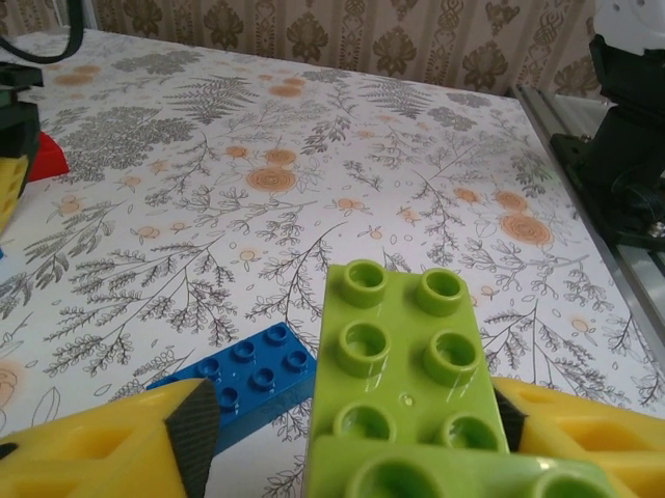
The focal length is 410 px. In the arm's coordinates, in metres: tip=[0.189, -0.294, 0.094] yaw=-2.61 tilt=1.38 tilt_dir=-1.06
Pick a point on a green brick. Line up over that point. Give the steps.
Green brick: at (361, 467)
Spot straight below the gripper: (343, 397)
Gap right in the picture ≈ -0.001 m
Gap up in the picture ≈ -0.032 m
Picture right, in the arm's axes = (cos(yaw), sin(yaw)) = (cos(-2.61), sin(-2.61)) = (-0.862, -0.507)
Picture up, in the arm's axes = (-sin(yaw), cos(yaw)) = (0.507, -0.862)
Move = gap right × picture right + gap up × picture up = -0.001 × (-0.862, -0.507) + (-0.032) × (0.507, -0.862) = (-0.015, 0.028) m
New position = tip + move = (0.189, -0.294) + (-0.015, 0.028) = (0.174, -0.266) m
Distance to move = √((-0.015)² + 0.028²) = 0.032 m
Lined up already (within 0.02 m)? 0.032 ≥ 0.02, so no
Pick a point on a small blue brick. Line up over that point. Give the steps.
Small blue brick: at (262, 376)
Spot straight below the gripper: (343, 397)
Gap right in the picture ≈ -0.027 m
Gap up in the picture ≈ 0.046 m
Picture right, in the arm's axes = (cos(yaw), sin(yaw)) = (cos(-2.61), sin(-2.61)) = (-0.862, -0.507)
Picture up, in the arm's axes = (-sin(yaw), cos(yaw)) = (0.507, -0.862)
Move = gap right × picture right + gap up × picture up = -0.027 × (-0.862, -0.507) + 0.046 × (0.507, -0.862) = (0.047, -0.026) m
New position = tip + move = (0.189, -0.294) + (0.047, -0.026) = (0.236, -0.320) m
Distance to move = √(0.047² + (-0.026)²) = 0.054 m
Lined up already (within 0.02 m)? 0.054 ≥ 0.02, so no
